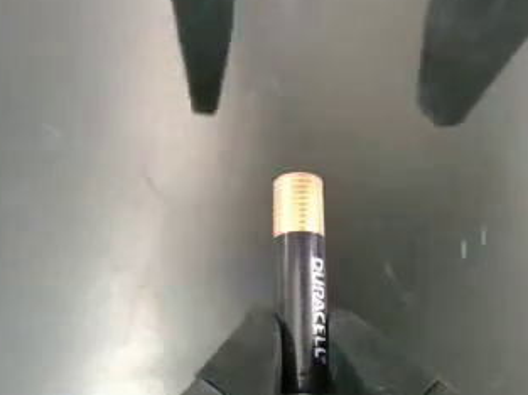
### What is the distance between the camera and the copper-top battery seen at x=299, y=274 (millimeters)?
around 105 mm

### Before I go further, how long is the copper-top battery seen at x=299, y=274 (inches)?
around 1.7 in

